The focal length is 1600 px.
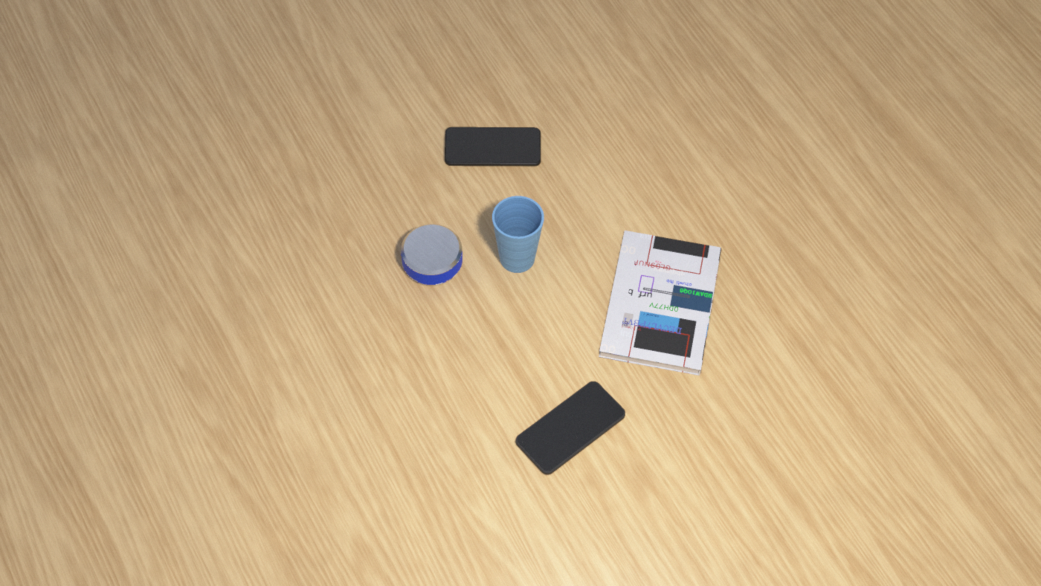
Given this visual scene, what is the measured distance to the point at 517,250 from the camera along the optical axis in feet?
7.17

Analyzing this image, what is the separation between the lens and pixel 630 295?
221.0cm

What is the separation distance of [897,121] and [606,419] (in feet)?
2.23

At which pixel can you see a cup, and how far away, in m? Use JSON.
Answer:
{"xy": [517, 232], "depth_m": 2.247}

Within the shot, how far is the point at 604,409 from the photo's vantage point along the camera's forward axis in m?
2.12

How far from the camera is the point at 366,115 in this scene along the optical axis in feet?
7.84

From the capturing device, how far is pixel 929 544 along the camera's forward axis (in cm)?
203.6

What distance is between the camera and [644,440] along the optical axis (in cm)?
210.9

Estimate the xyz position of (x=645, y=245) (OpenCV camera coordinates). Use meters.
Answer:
(0.176, -0.067, 2.255)

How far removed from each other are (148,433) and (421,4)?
0.82 m

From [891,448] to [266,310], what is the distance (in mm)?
862

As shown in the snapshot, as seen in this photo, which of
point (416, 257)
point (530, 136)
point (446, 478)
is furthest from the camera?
point (530, 136)

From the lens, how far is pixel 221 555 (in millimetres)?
2016

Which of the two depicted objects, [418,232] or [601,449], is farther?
[418,232]

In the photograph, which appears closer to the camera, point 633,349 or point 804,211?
point 633,349

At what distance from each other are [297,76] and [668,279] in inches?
25.82

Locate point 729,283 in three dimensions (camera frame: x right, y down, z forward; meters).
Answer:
(0.291, -0.013, 2.241)

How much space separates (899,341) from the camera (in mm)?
2194
